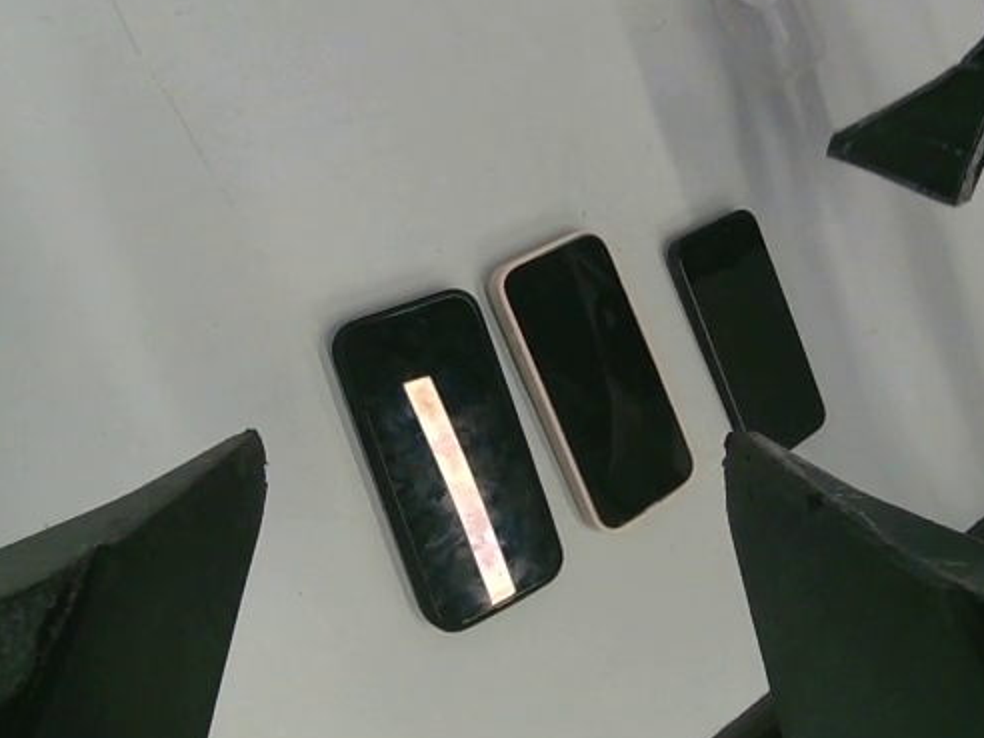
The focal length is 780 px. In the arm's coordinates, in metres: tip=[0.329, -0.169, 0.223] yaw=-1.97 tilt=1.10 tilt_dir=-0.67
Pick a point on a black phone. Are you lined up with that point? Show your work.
Black phone: pixel (421, 373)
Where the gripper would land if lowered vertically: (271, 467)
Error right in the image ≈ 0.064 m
Error up in the image ≈ 0.043 m
Image right, in the arm's axes = (cos(yaw), sin(yaw)) = (cos(-1.97), sin(-1.97)) = (-0.389, -0.921)
Image up, in the arm's axes = (-sin(yaw), cos(yaw)) = (0.921, -0.389)
Move = error right * image right + error up * image up = 0.064 * (-0.389, -0.921) + 0.043 * (0.921, -0.389) = (0.015, -0.076) m
Goal = tip + move = (0.329, -0.169) + (0.015, -0.076) = (0.344, -0.245) m
Length of the move = sqrt(0.015^2 + (-0.076)^2) = 0.077 m
Lined up (within 0.02 m)? 0.077 >= 0.02, so no
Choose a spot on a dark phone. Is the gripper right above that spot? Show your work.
Dark phone: pixel (595, 377)
Where the gripper would land if lowered vertically: (271, 467)
Error right in the image ≈ 0.160 m
Error up in the image ≈ 0.047 m
Image right, in the arm's axes = (cos(yaw), sin(yaw)) = (cos(-1.97), sin(-1.97)) = (-0.389, -0.921)
Image up, in the arm's axes = (-sin(yaw), cos(yaw)) = (0.921, -0.389)
Move = error right * image right + error up * image up = 0.160 * (-0.389, -0.921) + 0.047 * (0.921, -0.389) = (-0.019, -0.166) m
Goal = tip + move = (0.329, -0.169) + (-0.019, -0.166) = (0.310, -0.335) m
Length of the move = sqrt((-0.019)^2 + (-0.166)^2) = 0.167 m
Lined up (within 0.02 m)? 0.167 >= 0.02, so no
